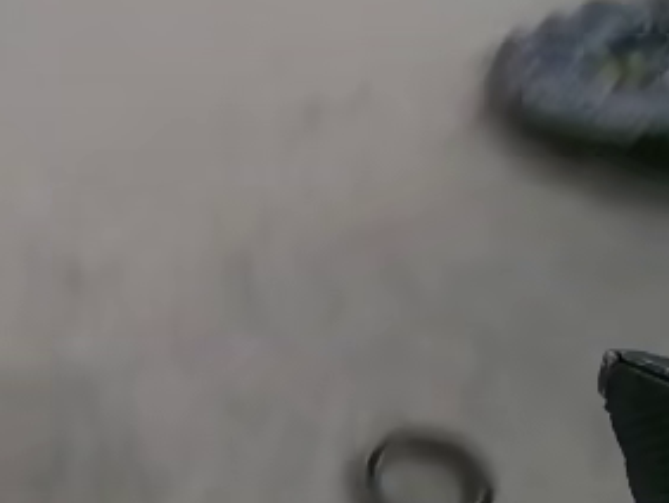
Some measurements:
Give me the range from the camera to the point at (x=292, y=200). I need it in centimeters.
I'd say 19.2 centimeters.
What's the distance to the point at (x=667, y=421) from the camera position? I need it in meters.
About 0.095 meters.
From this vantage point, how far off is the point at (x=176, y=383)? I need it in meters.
Around 0.149 meters.
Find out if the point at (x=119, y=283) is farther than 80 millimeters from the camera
yes
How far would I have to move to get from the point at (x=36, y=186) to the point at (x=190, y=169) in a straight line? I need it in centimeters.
It comes to 3.2 centimeters.
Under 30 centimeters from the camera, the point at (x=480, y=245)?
yes
